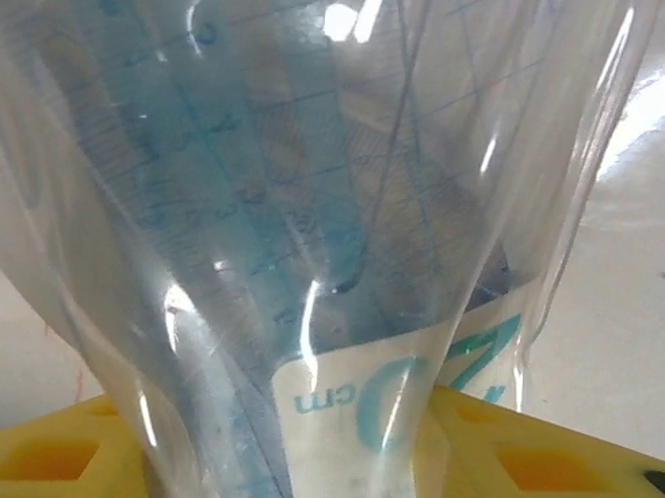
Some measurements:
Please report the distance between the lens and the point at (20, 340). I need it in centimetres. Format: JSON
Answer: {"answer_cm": 11.2}
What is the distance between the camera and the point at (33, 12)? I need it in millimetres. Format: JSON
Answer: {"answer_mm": 78}
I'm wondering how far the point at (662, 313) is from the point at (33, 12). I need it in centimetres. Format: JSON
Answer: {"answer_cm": 11.7}
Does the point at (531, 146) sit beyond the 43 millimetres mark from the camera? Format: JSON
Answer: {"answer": true}
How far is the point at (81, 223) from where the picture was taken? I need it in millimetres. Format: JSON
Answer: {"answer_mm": 96}
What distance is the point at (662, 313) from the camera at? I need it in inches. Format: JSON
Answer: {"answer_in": 3.8}
